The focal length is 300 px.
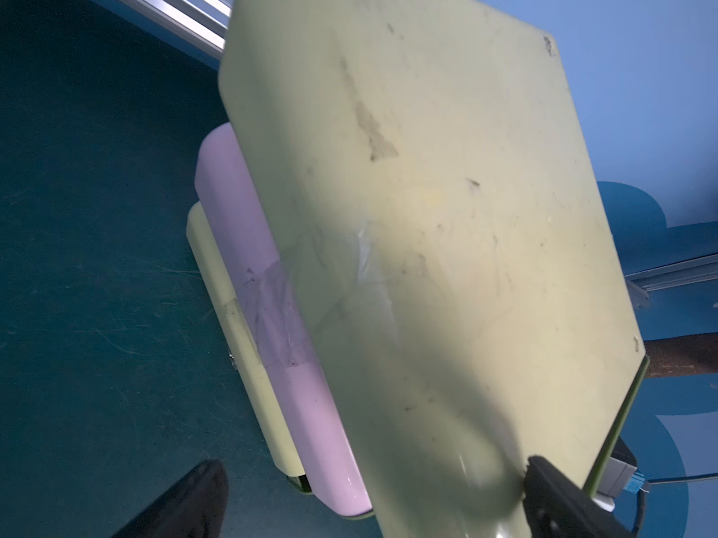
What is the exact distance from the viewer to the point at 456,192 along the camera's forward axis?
3.93 inches

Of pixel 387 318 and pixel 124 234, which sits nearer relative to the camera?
pixel 387 318

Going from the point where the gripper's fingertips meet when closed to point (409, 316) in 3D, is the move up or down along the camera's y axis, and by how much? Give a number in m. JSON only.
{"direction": "up", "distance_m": 0.041}

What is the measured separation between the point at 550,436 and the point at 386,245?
0.291 ft

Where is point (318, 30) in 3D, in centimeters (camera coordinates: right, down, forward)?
(-1.1, -6.3, 8.9)

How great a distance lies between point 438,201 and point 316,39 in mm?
55

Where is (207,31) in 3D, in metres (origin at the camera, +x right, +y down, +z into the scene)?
(-0.113, -0.167, 0.242)

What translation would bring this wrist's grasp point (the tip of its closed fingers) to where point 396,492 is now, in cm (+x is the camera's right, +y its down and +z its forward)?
(0.6, 1.3, 0.1)

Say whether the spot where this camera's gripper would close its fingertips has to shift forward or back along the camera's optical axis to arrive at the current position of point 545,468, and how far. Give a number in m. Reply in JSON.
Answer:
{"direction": "back", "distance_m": 0.019}

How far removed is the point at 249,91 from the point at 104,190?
217 millimetres

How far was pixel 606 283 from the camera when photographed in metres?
0.161

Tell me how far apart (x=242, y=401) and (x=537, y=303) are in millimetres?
240

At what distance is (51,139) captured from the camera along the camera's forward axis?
23.8cm

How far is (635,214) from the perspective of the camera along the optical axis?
1.531ft

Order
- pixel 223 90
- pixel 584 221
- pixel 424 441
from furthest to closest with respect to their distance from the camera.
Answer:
1. pixel 584 221
2. pixel 223 90
3. pixel 424 441

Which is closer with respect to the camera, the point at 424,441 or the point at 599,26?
the point at 424,441

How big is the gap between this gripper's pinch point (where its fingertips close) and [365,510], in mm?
79

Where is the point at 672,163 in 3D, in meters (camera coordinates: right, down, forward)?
(0.408, -0.128, 0.371)

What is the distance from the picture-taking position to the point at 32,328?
0.683 feet

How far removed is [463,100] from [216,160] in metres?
0.114

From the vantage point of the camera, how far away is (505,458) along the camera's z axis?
3.44 inches

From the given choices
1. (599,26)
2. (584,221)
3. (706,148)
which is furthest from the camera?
(706,148)

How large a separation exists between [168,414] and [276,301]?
0.159m

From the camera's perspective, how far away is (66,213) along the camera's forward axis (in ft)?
0.761

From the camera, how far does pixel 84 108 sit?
0.834ft

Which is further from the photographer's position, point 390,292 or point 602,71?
point 602,71

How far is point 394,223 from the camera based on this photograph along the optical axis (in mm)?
88
